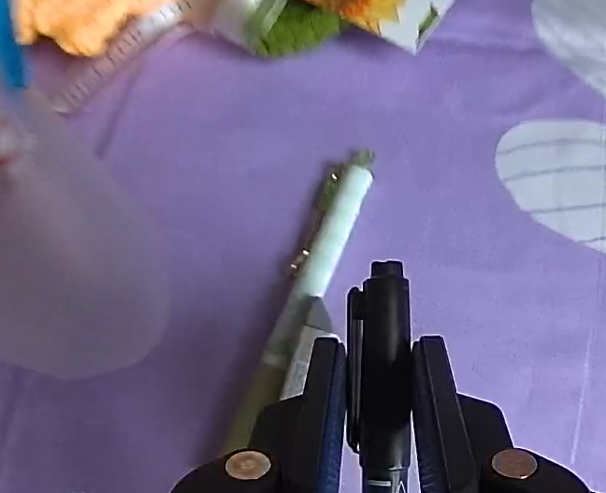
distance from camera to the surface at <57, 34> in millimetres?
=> About 215 mm.
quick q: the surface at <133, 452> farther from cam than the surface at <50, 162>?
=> Yes.
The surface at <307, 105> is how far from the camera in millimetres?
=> About 220 mm.
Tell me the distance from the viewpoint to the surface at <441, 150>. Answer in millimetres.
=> About 202 mm.
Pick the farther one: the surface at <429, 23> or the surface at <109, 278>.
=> The surface at <429, 23>.
